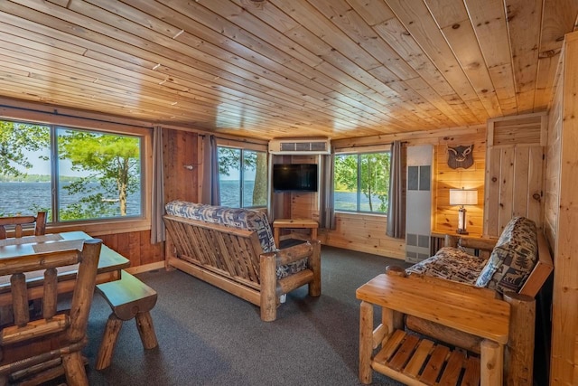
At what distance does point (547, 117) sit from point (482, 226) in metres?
1.59

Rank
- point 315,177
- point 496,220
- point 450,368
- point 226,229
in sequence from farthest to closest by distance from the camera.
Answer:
1. point 315,177
2. point 496,220
3. point 226,229
4. point 450,368

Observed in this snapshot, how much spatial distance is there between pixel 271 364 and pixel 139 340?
1.18 m

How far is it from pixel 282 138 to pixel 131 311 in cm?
424

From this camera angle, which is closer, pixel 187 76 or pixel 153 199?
pixel 187 76

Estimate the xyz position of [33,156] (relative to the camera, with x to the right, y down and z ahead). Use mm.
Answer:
(-2983, -422, 3342)

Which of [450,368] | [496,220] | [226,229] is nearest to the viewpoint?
[450,368]

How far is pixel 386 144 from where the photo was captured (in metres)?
5.19

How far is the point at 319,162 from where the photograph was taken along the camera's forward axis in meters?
5.90

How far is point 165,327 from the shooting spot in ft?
8.61

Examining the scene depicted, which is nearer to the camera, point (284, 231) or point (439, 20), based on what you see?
point (439, 20)

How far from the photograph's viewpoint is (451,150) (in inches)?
177

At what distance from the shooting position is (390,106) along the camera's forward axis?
3.25 meters

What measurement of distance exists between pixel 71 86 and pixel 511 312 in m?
3.78

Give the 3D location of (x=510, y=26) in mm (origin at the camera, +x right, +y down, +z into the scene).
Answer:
(1219, -913, 1571)

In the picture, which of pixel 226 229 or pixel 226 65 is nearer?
pixel 226 65

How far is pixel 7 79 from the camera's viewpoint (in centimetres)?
245

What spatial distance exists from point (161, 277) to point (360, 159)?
13.4ft

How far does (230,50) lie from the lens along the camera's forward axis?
1.87 metres

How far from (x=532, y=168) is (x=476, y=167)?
0.90 metres

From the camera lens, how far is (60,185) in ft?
11.6

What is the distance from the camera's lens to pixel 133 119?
3.98m

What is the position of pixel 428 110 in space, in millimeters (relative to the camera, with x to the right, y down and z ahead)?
(1687, -994, 3457)
